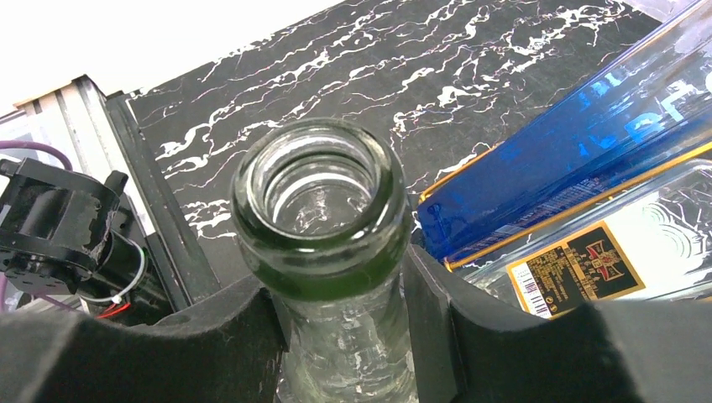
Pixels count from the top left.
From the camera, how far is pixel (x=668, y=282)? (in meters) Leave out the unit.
0.203
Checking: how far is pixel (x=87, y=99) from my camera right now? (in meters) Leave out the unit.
0.499
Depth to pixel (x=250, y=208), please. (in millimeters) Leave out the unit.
82
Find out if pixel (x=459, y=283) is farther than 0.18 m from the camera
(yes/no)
No
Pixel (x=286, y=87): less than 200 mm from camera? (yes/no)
No
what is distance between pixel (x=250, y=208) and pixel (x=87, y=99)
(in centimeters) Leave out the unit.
56.3
